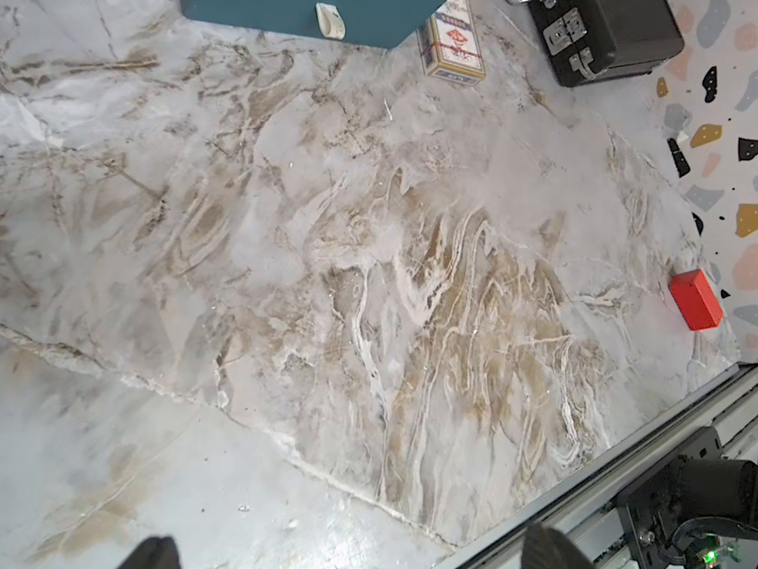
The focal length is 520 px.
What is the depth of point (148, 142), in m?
0.300
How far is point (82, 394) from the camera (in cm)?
25.1
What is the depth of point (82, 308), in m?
0.260
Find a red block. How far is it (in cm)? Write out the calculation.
Pixel: (694, 294)
Opposite edges: (684, 273), (709, 328)
Span in the image = sqrt((709 - 684)^2 + (328 - 273)^2) = 60 px
Physical span: about 6.6 cm
Depth = focal length * physical span / span in the image = 520 * 6.6 / 60 = 57.2 cm
